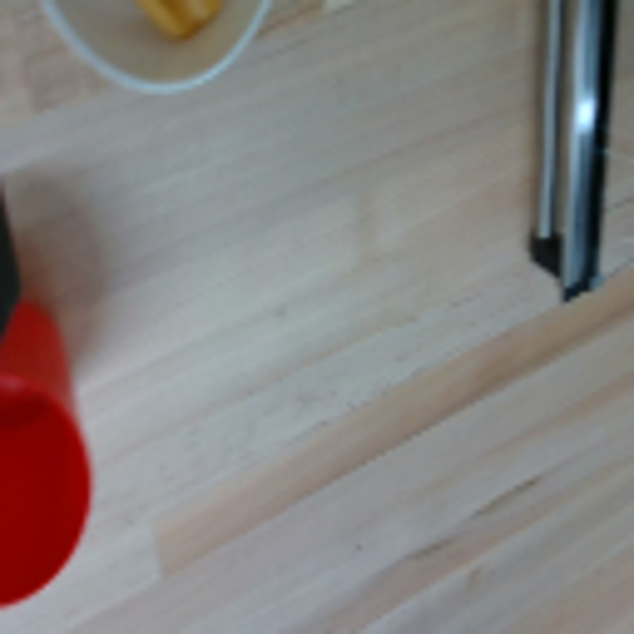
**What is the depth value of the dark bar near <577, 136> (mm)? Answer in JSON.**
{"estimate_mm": 364}

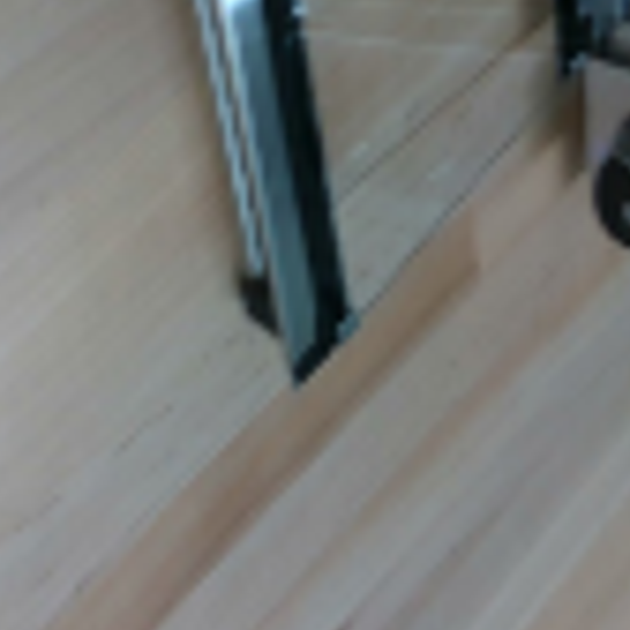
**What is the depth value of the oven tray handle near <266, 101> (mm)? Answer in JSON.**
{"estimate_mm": 318}

